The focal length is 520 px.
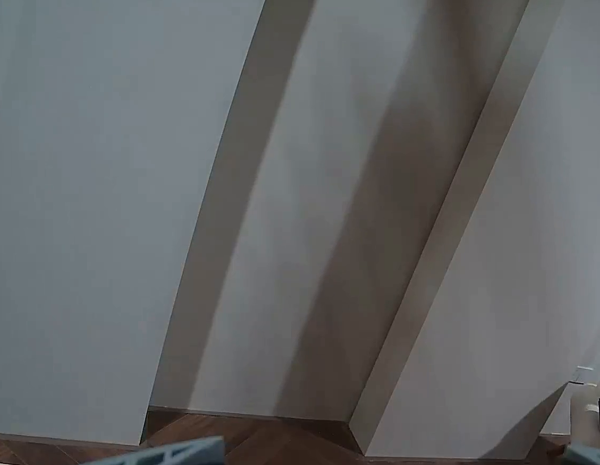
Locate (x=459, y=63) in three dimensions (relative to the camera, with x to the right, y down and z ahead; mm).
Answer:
(486, -541, 1604)

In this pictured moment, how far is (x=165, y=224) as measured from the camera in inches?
53.72

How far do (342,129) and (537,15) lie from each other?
697mm

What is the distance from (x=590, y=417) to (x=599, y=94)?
3.756ft

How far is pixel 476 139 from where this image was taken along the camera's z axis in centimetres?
165.4

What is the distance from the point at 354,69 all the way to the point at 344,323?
0.838 m

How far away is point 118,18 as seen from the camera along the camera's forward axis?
118.8cm

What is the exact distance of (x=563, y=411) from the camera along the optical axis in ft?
6.886

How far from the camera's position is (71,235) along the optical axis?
1.322 metres

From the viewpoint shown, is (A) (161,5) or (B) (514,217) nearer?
(A) (161,5)

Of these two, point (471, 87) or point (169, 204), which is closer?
point (169, 204)

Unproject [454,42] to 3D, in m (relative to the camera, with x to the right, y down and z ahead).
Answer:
(0.463, -0.596, 1.580)

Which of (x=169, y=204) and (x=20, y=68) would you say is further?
(x=169, y=204)

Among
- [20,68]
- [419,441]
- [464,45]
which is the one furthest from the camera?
[419,441]

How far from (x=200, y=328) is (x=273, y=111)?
0.707 m

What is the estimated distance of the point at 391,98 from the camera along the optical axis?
1.591 meters

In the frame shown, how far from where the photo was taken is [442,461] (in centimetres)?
186.6

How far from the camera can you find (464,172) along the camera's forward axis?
5.452 feet

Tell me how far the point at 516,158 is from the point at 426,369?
770 mm

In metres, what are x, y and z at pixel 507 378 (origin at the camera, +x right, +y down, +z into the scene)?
(0.781, 0.551, 1.839)

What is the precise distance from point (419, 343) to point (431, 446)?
0.491 metres

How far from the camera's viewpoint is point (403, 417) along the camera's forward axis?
1.771 metres

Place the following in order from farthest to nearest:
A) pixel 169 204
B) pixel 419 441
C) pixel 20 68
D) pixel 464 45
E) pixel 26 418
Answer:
pixel 419 441 > pixel 464 45 > pixel 26 418 > pixel 169 204 > pixel 20 68
